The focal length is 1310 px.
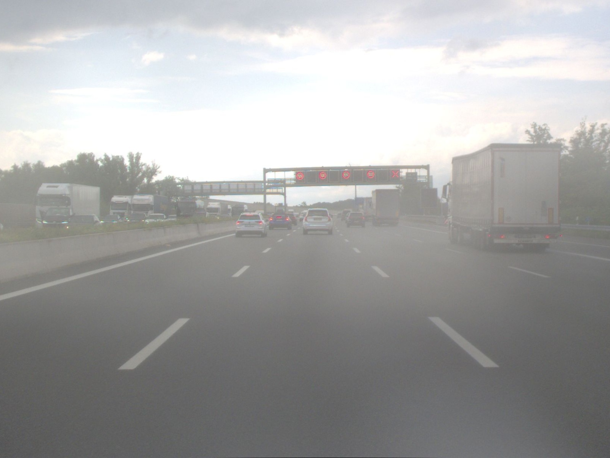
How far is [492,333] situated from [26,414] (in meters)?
7.60

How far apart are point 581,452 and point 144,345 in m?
7.44

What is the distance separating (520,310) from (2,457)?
12563mm

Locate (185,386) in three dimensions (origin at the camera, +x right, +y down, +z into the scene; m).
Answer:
(-1.04, 1.35, 11.36)

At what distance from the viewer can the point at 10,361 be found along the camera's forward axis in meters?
13.3

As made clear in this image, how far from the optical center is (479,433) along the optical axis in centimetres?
896

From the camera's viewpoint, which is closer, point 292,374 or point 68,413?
point 68,413

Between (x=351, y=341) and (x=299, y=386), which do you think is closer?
(x=299, y=386)

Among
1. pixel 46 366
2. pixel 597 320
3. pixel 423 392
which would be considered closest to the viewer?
pixel 423 392

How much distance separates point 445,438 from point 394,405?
4.80ft

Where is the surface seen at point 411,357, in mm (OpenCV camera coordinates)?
(1102, 1314, 13488)

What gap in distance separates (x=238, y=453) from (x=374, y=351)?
6.29 meters

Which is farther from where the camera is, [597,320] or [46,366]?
[597,320]

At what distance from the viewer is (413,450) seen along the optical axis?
832 cm

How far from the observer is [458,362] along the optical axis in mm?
12931

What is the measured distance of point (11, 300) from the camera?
22093 mm

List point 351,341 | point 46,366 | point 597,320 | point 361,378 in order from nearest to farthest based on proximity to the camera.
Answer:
point 361,378, point 46,366, point 351,341, point 597,320

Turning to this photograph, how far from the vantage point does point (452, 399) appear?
10584 millimetres

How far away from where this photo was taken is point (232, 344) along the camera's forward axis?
14.8 m

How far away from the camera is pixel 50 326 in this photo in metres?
17.2

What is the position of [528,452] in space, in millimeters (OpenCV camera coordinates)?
(1425, 1415, 8316)

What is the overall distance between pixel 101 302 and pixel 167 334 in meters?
5.98

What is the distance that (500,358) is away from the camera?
13.4 metres
